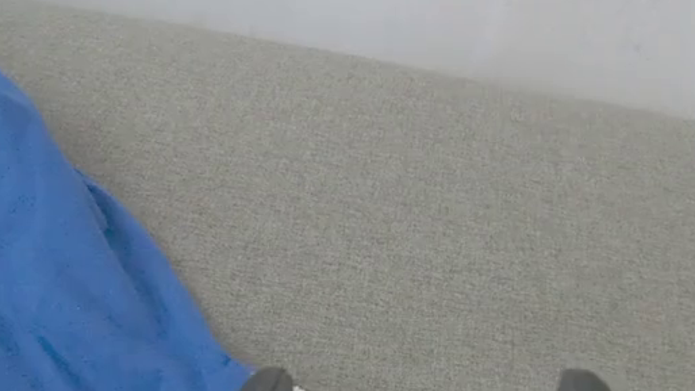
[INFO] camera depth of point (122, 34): 44.3 cm.
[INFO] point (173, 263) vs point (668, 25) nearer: Point (173, 263).
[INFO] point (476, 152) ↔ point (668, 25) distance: 20.9 cm.
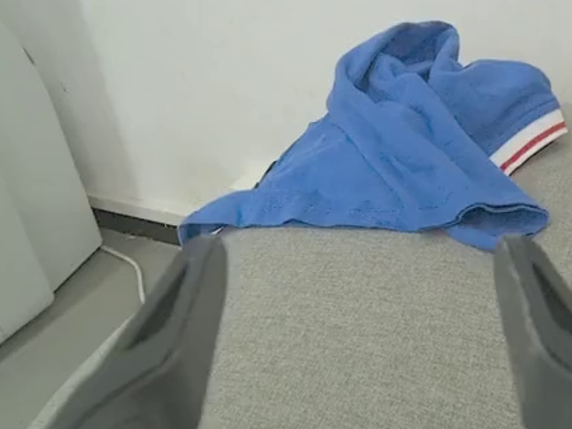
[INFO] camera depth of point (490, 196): 36.4 cm.
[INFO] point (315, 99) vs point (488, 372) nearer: Point (488, 372).
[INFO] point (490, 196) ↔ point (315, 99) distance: 49.3 cm.
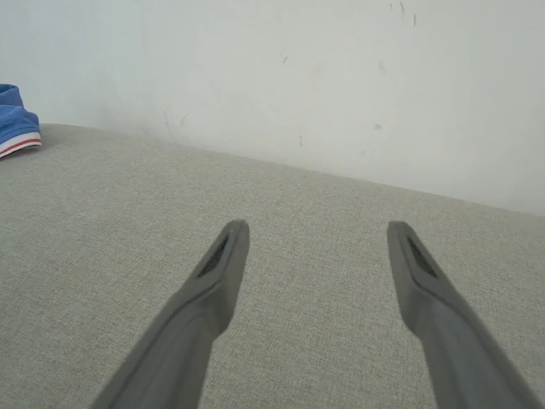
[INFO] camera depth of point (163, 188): 42.6 cm.
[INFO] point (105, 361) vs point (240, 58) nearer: Point (105, 361).
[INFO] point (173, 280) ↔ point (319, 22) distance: 38.8 cm.
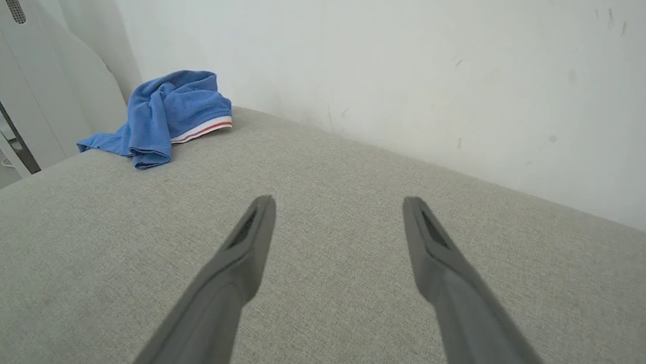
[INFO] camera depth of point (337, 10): 54.1 cm.
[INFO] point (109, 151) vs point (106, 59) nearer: Point (109, 151).
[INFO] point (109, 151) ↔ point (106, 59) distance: 89.4 cm.
